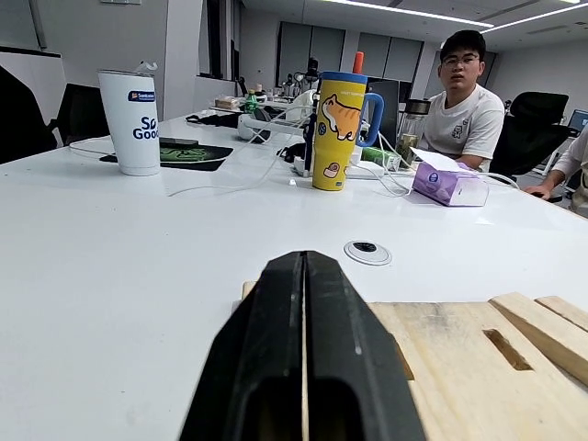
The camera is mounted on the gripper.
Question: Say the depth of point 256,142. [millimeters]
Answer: Roughly 986 mm.

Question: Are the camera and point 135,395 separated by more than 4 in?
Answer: Yep.

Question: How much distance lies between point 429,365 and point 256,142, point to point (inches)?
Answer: Roughly 37.3 in.

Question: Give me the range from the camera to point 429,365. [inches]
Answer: Roughly 6.8 in.

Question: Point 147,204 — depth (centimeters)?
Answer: Roughly 40.5 cm.

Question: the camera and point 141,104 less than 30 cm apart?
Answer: Nope.

